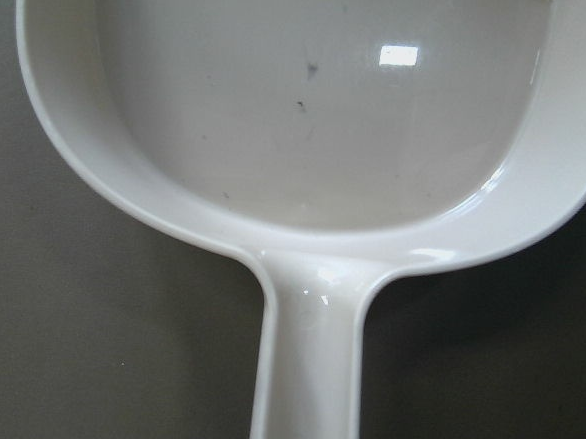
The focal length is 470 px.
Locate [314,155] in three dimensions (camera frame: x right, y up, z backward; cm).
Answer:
(0.9, 2.8, -20.1)

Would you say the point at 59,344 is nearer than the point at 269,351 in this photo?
No

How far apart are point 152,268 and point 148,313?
0.062 feet

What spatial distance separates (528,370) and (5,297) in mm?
229

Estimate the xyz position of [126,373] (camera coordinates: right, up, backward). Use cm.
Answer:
(-6.9, -6.4, -19.2)

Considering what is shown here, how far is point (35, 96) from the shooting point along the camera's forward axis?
159mm

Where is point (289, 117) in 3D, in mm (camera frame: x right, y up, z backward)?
(-2, 44, -201)

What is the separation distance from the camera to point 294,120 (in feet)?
0.659

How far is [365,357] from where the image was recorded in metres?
0.203

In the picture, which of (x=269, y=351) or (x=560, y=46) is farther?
(x=560, y=46)

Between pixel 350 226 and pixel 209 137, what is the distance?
7.1 cm

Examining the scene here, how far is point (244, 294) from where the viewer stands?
0.199 meters

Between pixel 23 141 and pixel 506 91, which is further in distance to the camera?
pixel 506 91

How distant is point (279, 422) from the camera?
5.10 inches

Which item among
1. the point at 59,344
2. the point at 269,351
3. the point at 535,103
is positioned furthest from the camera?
the point at 535,103

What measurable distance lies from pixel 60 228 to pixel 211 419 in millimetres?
102

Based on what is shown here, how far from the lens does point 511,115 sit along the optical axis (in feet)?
0.697

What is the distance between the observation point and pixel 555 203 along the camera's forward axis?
17.9 centimetres

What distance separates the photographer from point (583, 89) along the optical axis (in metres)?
0.195

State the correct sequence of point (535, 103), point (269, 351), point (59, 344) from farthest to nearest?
point (535, 103) → point (59, 344) → point (269, 351)

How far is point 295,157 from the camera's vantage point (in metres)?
0.200

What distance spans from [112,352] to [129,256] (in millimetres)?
40

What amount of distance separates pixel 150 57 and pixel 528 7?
173mm
